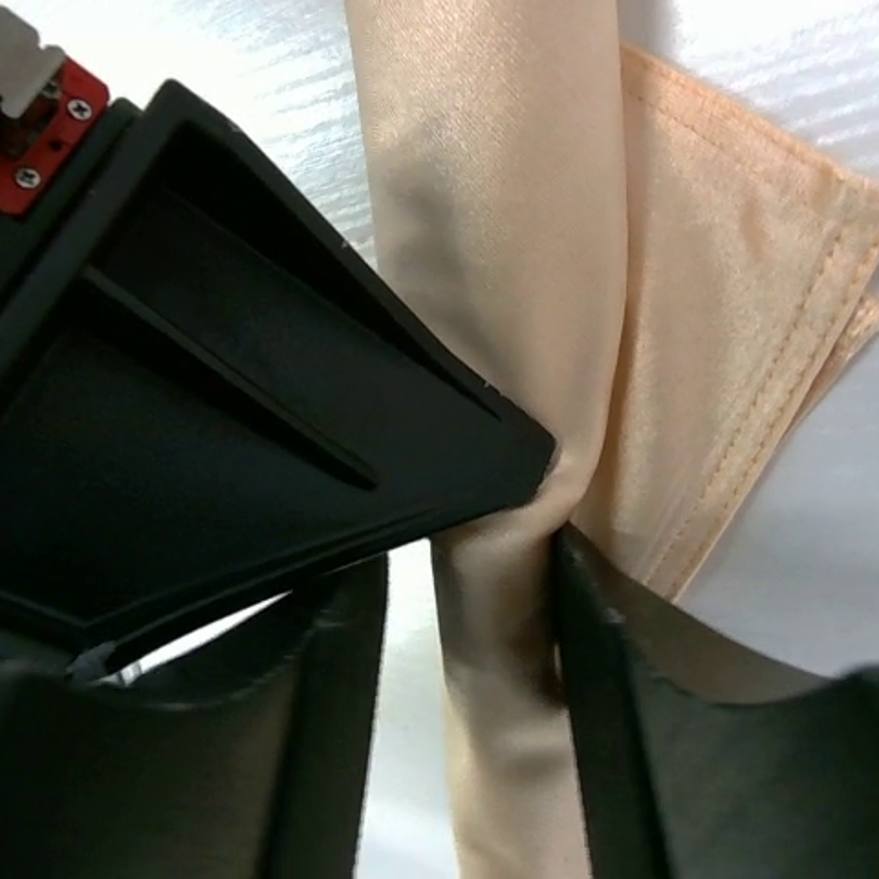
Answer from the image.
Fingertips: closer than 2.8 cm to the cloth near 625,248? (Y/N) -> N.
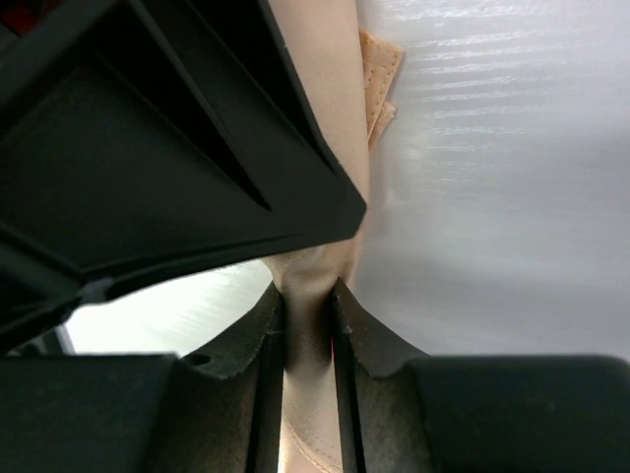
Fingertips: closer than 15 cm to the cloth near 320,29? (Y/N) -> Y.
